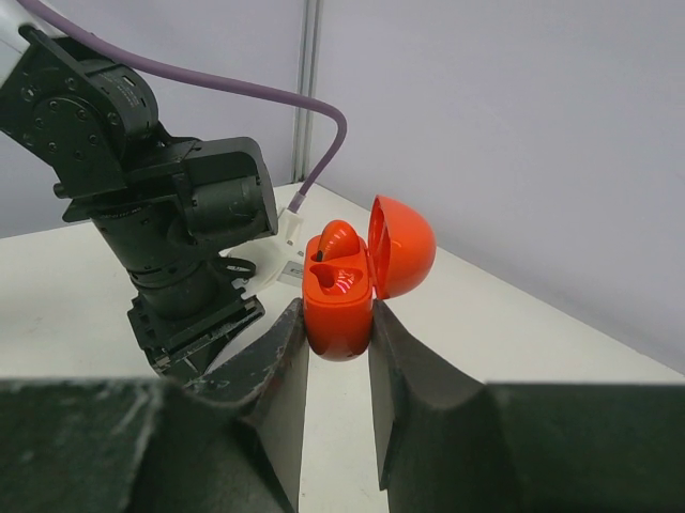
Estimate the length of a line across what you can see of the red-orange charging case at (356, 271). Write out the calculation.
True size ≈ 4.8 cm
Edges: (307, 331), (409, 208)
Size in pixels = √((409 − 307)² + (331 − 208)²) = 160 px
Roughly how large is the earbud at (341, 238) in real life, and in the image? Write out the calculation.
True size ≈ 1.3 cm
Edges: (319, 243), (357, 235)
Size in pixels = √((357 − 319)² + (243 − 235)²) = 39 px
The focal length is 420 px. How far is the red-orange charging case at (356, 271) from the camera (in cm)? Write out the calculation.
Distance = focal length × true size ÷ size in pixels = 420 × 4.8 ÷ 160 = 12.6 cm
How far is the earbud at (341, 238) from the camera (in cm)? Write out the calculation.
Distance = focal length × true size ÷ size in pixels = 420 × 1.3 ÷ 39 = 14.0 cm
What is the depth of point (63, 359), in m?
0.413
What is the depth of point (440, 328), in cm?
54.2
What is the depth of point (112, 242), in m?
0.273
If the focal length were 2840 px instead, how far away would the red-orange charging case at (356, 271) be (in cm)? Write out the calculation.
Distance = focal length × true size ÷ size in pixels = 2840 × 4.8 ÷ 160 = 85.2 cm
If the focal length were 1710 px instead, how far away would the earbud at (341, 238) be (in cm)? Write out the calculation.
Distance = focal length × true size ÷ size in pixels = 1710 × 1.3 ÷ 39 = 57.0 cm
